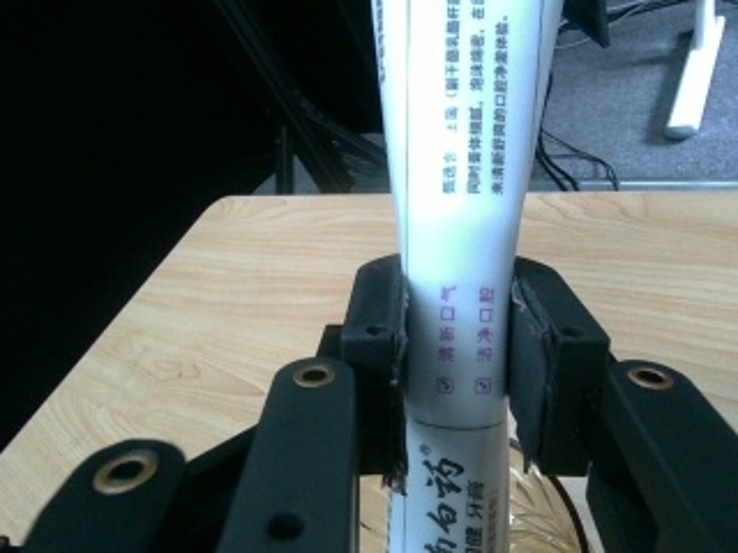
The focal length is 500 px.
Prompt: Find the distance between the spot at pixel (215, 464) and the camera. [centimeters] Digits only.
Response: 6.7

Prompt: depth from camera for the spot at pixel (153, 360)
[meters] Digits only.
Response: 0.427

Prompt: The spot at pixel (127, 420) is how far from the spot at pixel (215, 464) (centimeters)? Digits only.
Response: 37.2

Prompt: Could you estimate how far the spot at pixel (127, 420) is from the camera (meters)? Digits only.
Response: 0.390

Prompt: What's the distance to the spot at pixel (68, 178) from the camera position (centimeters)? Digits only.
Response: 98.1

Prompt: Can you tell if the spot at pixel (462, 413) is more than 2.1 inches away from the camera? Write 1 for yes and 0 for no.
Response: 1

